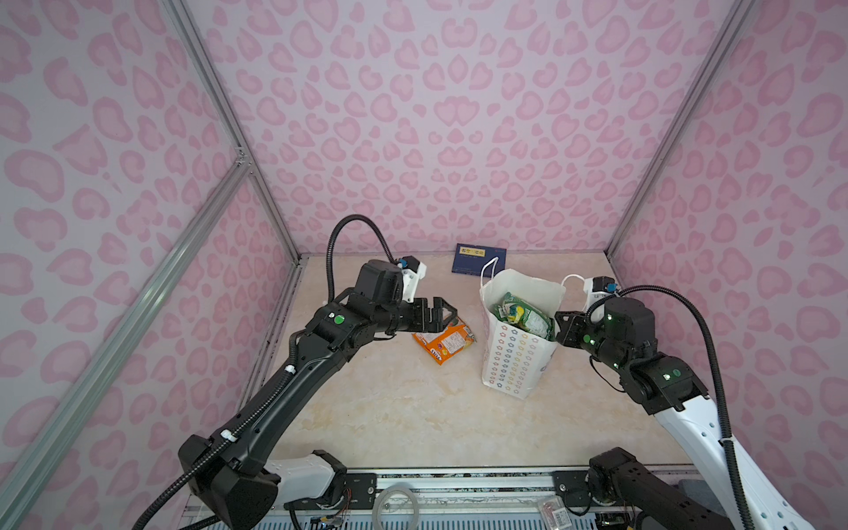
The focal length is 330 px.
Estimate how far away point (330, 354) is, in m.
0.462
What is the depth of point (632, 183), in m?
1.058
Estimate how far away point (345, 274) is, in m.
1.190
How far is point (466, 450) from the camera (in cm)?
80.4
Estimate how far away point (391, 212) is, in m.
1.122
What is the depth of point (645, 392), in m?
0.476
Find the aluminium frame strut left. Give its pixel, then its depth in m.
(240, 172), 0.882 m
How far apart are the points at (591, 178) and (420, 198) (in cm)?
54.4
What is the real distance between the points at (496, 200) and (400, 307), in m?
0.645
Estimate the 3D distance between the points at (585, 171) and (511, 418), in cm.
76.7
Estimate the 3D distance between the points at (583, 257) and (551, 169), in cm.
38.6
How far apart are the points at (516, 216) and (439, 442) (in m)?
0.760
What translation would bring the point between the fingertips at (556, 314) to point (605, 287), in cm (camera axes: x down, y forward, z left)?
-6.0, -11.3, -5.0
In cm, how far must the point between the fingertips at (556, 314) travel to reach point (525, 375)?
17.8
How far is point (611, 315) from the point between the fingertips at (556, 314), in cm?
20.6
